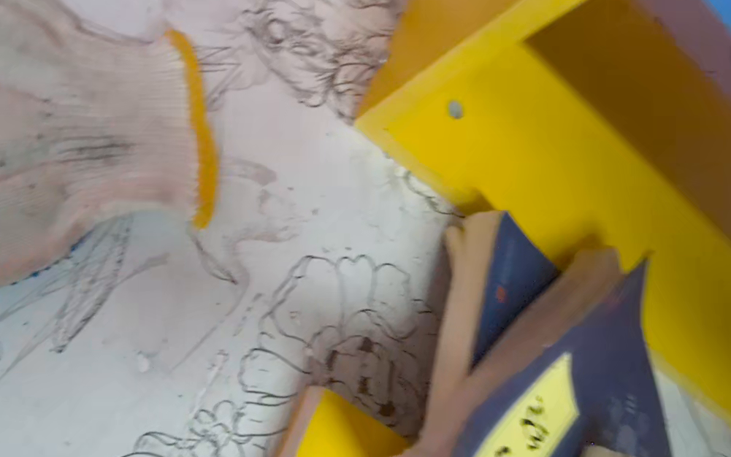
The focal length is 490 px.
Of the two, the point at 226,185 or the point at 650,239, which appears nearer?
the point at 226,185

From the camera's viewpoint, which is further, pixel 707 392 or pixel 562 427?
pixel 707 392

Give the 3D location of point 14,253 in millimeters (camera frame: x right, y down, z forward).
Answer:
(-118, 8, 146)

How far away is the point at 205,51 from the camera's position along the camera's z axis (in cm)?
21.3

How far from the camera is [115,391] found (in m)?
0.168

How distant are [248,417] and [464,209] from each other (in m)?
0.149

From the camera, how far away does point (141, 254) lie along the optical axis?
18.2cm

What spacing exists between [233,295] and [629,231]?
0.817 feet

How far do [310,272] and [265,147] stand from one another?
5.7 cm

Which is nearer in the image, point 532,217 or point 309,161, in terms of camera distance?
point 309,161

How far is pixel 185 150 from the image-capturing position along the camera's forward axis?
188 millimetres

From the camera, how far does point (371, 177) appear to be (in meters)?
0.249

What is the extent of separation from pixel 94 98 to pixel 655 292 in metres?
0.329

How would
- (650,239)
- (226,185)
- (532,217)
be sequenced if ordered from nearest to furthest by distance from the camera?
(226,185)
(532,217)
(650,239)

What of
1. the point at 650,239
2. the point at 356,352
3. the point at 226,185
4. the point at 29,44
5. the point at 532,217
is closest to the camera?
the point at 29,44

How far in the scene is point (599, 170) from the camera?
32.6cm

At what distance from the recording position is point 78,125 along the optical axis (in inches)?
6.68

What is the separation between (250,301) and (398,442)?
8.5 centimetres

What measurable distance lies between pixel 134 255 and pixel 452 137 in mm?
167

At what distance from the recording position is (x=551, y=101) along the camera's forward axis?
315 millimetres

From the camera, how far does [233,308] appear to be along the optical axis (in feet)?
0.653

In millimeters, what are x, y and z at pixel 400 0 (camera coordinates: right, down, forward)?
(16, -118, 282)

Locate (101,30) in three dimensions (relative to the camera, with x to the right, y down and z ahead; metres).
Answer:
(-0.110, -0.077, 0.190)
